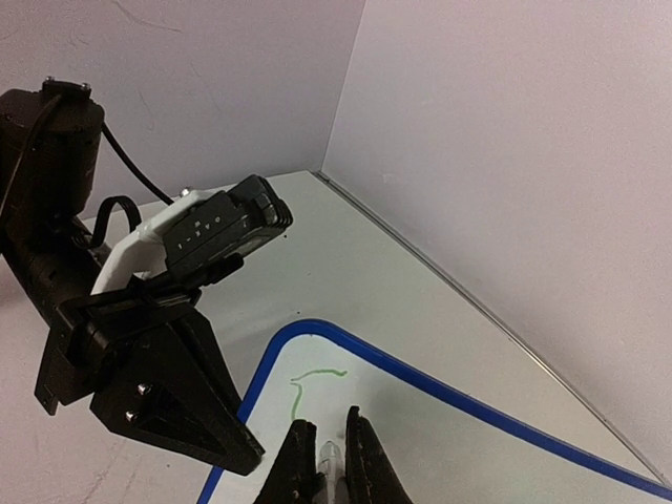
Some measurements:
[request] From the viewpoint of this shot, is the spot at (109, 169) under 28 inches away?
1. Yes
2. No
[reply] 1
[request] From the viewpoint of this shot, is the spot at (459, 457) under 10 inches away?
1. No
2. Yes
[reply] 2
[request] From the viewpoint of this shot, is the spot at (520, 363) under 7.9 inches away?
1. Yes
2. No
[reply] 2
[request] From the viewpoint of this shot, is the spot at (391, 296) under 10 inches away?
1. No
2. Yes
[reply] 1
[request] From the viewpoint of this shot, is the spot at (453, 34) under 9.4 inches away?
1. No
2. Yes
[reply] 1
